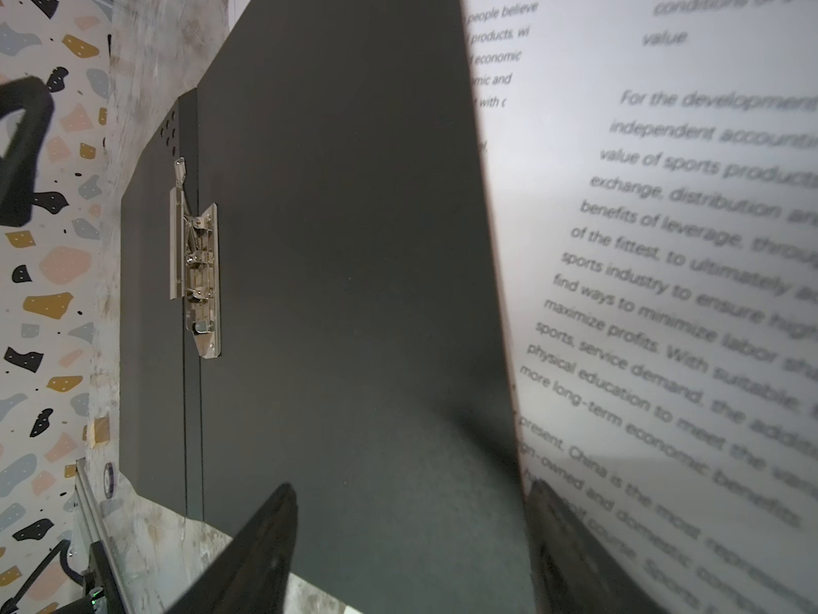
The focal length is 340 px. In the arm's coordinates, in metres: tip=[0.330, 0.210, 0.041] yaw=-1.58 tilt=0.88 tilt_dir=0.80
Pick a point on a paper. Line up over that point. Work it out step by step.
Paper: pixel (697, 133)
Where the gripper would land: (453, 475)
Gap right in the picture ≈ 0.066 m
Gap up in the picture ≈ 0.084 m
Picture right, in the arm's axes = (cos(yaw), sin(yaw)) = (cos(-1.58), sin(-1.58)) = (-0.009, -1.000)
Picture up, in the arm's axes = (-sin(yaw), cos(yaw)) = (1.000, -0.009)
Move = gap right × picture right + gap up × picture up = 0.066 × (-0.009, -1.000) + 0.084 × (1.000, -0.009) = (0.083, -0.067) m
New position = tip + move = (0.330, 0.210) + (0.083, -0.067) = (0.413, 0.143) m
Length of the move = √(0.083² + (-0.067)²) = 0.107 m
Lined up already (within 0.02 m)? 0.107 ≥ 0.02, so no
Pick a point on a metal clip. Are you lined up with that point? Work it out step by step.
Metal clip: pixel (192, 231)
Where the gripper would land: (453, 475)
Gap right in the picture ≈ -0.219 m
Gap up in the picture ≈ 0.116 m
Picture right, in the arm's axes = (cos(yaw), sin(yaw)) = (cos(-1.58), sin(-1.58)) = (-0.009, -1.000)
Picture up, in the arm's axes = (-sin(yaw), cos(yaw)) = (1.000, -0.009)
Move = gap right × picture right + gap up × picture up = -0.219 × (-0.009, -1.000) + 0.116 × (1.000, -0.009) = (0.118, 0.218) m
New position = tip + move = (0.330, 0.210) + (0.118, 0.218) = (0.448, 0.428) m
Length of the move = √(0.118² + 0.218²) = 0.248 m
Lined up (within 0.02 m)? 0.248 ≥ 0.02, so no
